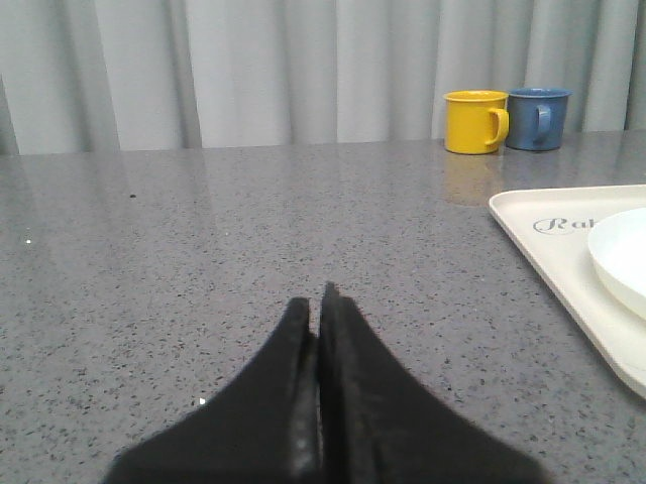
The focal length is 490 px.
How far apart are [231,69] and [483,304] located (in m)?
0.512

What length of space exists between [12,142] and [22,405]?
630 mm

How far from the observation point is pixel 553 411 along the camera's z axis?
8.40 inches

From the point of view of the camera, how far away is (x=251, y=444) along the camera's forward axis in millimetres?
61

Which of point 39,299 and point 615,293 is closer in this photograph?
point 615,293

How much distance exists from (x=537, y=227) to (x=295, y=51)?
1.408 feet

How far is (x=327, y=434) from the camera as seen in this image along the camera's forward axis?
0.093 metres

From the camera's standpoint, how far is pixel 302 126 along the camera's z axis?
72.2 cm

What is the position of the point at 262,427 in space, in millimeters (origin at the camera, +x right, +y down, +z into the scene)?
(-8, 27, 65)

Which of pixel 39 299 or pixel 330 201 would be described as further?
pixel 330 201

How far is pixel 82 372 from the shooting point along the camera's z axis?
0.256m

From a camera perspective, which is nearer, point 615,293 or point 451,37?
point 615,293

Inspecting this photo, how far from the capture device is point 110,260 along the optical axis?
382 mm

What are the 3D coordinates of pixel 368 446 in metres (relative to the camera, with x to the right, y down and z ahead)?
(0.006, 0.029, 0.064)

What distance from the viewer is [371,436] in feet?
0.210

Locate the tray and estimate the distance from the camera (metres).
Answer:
[550, 243], 0.361 metres

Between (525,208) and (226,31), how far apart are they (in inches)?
17.74

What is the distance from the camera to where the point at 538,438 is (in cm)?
20.1
